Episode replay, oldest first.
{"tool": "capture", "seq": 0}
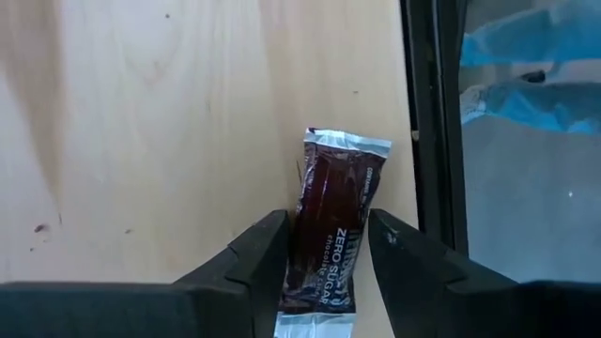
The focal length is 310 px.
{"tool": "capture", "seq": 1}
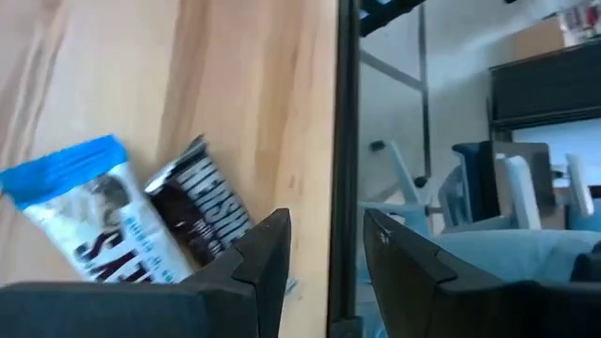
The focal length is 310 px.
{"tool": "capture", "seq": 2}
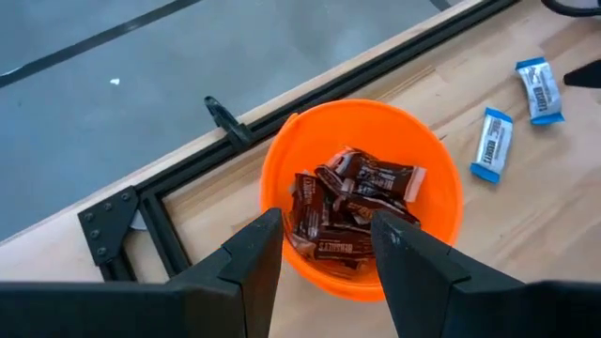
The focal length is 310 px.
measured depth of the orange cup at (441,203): 0.24 m
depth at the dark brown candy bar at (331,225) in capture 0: 0.10 m
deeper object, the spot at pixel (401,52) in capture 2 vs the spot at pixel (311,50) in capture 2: the spot at pixel (311,50) in capture 2
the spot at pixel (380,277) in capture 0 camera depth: 0.09 m
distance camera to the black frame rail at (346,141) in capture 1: 0.19 m
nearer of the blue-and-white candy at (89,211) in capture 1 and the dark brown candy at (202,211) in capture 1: the blue-and-white candy
